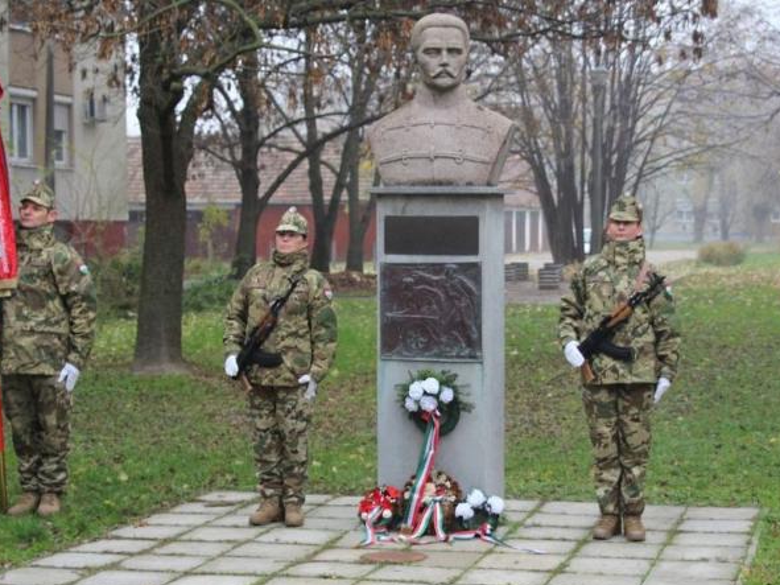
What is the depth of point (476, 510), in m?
8.727
